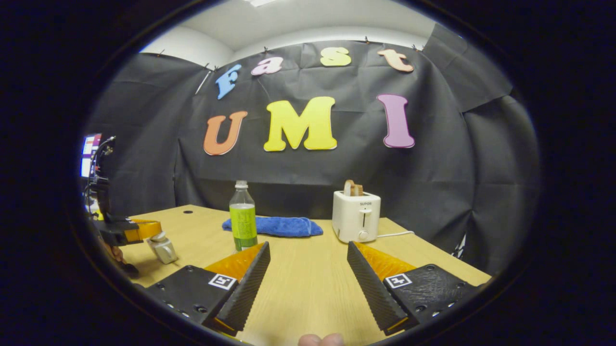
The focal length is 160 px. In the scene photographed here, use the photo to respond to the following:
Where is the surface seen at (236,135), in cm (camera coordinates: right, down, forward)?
(-41.8, -27.2, 78.7)

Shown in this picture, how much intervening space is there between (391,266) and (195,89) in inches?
70.46

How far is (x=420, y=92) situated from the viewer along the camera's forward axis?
54.7 cm

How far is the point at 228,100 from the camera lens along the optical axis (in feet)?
2.809

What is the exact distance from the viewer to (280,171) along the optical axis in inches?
28.36

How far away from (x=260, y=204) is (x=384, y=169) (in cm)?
62.0

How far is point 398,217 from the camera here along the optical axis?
0.602 m

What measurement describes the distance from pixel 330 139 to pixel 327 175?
7.49 inches

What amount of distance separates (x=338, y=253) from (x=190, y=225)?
0.580 m

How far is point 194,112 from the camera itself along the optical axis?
0.924m

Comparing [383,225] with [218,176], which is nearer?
[383,225]

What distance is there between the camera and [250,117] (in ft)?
2.589

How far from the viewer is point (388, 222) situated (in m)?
0.580

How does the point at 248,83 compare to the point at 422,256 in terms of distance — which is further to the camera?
the point at 248,83

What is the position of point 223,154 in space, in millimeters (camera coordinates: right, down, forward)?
(-498, -148, 790)

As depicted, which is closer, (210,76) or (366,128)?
(366,128)

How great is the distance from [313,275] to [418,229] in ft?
1.902

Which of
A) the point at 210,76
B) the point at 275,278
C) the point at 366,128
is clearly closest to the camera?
the point at 275,278

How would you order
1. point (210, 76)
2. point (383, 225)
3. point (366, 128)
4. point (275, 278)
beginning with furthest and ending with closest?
point (210, 76), point (366, 128), point (383, 225), point (275, 278)

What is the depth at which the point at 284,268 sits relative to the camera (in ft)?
0.966

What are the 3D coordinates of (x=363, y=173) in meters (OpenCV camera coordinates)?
(0.231, -0.018, 0.635)

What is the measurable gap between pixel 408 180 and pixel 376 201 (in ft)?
0.990

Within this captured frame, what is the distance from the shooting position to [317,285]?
230 mm
